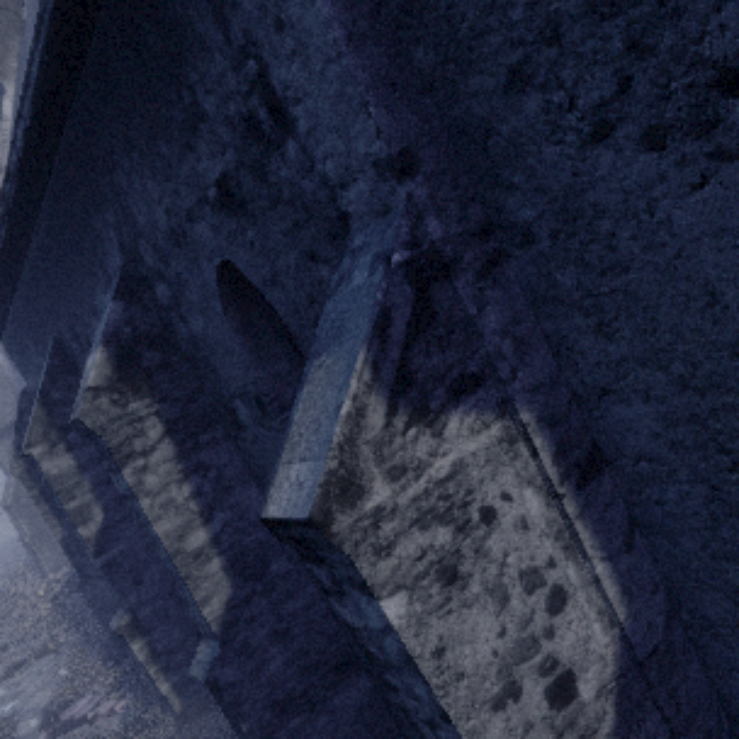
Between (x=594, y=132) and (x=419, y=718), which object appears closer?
(x=594, y=132)

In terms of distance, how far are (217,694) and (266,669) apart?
0.56 metres

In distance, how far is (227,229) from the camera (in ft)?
18.6

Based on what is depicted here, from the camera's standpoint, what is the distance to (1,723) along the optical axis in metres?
16.3

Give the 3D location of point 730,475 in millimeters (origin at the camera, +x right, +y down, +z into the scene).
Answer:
(1710, 520, 3654)

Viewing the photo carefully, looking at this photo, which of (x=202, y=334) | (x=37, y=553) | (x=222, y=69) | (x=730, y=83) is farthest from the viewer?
(x=37, y=553)

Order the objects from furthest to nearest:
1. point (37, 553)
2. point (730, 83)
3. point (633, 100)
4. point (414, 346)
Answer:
1. point (37, 553)
2. point (414, 346)
3. point (633, 100)
4. point (730, 83)

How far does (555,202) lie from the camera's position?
3774 mm

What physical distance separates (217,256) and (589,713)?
160 inches

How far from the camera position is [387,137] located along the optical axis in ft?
13.0

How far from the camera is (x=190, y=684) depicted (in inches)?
442

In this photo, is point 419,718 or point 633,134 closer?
point 633,134

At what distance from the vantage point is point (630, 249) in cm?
356

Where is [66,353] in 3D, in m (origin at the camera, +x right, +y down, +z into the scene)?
(-4.35, -0.15, 11.33)

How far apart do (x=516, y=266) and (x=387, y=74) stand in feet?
3.67

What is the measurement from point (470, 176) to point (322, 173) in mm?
849

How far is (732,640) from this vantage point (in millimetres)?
4111

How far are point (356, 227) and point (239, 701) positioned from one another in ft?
16.9

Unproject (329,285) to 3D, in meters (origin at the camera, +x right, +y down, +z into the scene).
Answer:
(-0.25, -0.48, 4.94)

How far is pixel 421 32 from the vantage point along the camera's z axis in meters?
3.96

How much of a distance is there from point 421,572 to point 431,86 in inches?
93.8

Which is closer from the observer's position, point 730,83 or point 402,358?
point 730,83

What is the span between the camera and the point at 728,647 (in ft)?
13.7
